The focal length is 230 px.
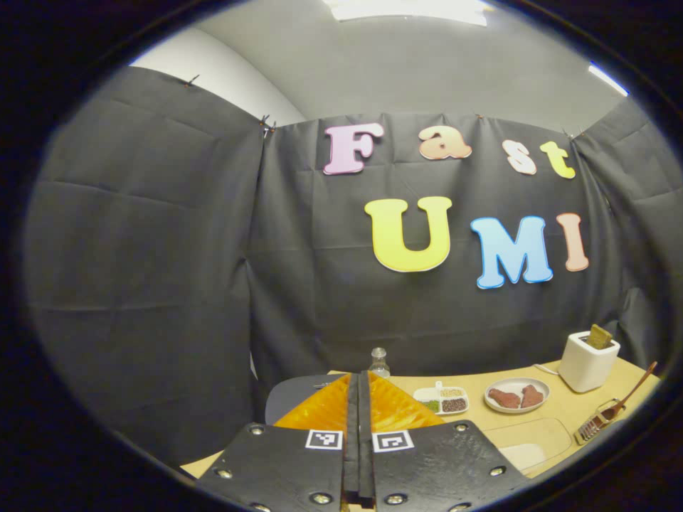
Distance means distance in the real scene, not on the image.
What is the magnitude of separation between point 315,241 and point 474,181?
0.759 meters

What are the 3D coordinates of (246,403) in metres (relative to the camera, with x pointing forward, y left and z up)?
(0.723, 0.433, -0.717)

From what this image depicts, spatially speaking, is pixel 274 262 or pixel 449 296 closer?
pixel 449 296

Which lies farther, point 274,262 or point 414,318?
point 274,262

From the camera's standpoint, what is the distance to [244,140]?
100.6 centimetres

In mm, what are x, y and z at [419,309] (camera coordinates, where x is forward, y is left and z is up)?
(813, -296, -235)

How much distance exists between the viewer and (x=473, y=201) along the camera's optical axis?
2.677 ft

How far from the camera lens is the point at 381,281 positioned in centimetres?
85.7

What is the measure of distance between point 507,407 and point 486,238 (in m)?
0.716

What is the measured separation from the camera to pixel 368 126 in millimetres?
1002

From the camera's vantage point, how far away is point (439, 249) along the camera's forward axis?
31.80 inches

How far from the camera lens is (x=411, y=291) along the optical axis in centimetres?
83.1

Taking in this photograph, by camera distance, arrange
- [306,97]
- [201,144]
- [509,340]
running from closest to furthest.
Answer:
[509,340]
[201,144]
[306,97]

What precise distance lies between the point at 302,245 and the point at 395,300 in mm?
455

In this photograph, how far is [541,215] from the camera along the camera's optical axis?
2.323 ft

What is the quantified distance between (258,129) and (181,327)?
48.77 inches

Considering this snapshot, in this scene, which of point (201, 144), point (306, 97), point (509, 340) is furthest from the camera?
point (306, 97)

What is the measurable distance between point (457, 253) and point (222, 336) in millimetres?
1001

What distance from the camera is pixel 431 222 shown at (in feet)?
2.732

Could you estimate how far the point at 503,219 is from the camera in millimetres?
768

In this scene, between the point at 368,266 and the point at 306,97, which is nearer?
the point at 368,266

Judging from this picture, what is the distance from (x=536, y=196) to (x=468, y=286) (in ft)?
1.991

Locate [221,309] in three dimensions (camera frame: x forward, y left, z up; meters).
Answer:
(0.795, 0.483, -0.238)
